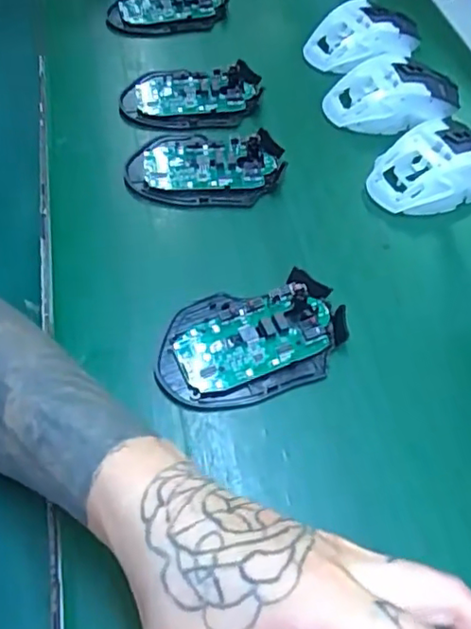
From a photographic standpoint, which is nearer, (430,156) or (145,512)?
(145,512)

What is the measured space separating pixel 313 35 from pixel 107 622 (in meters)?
0.48

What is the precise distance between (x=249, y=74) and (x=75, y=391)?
0.34 meters

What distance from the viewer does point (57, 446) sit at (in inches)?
9.89

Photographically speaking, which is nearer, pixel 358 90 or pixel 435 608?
pixel 435 608

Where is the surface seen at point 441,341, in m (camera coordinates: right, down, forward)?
(0.136, 0.017, 0.394)

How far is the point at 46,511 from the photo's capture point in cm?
31.1

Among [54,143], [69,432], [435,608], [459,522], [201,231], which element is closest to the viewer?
[435,608]

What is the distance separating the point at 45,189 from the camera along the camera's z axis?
431 millimetres

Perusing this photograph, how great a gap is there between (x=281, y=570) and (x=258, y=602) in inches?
0.48

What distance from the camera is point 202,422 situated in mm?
342

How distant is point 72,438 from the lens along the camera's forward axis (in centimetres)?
25.0

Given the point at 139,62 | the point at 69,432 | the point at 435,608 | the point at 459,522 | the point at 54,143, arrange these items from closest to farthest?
the point at 435,608, the point at 69,432, the point at 459,522, the point at 54,143, the point at 139,62

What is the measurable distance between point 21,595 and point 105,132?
0.34 m

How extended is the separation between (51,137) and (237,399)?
0.28 m

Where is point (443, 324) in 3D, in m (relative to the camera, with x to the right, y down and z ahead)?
(0.141, 0.006, 0.403)

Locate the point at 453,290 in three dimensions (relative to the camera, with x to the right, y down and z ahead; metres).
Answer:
(0.154, -0.018, 0.417)

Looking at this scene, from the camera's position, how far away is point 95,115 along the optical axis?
1.592 ft

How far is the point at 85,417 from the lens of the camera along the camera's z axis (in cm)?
25.8

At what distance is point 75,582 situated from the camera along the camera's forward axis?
11.95 inches

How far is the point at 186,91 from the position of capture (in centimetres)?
48.6

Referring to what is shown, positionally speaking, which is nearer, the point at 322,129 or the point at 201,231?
the point at 201,231

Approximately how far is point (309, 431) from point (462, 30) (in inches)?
18.61
